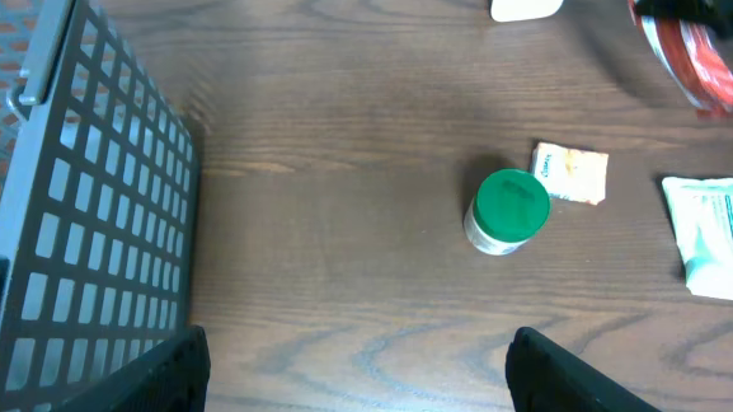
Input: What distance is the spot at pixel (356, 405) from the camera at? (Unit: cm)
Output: Approximately 41.2 cm.
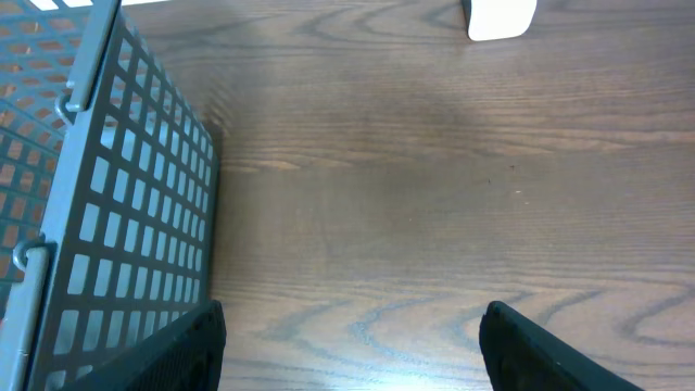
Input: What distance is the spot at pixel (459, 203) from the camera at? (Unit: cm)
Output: Approximately 45.9 cm.
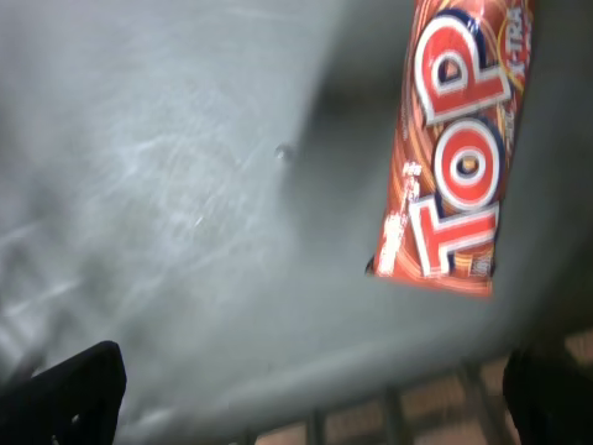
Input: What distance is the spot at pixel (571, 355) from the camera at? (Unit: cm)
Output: Approximately 15.9 cm.
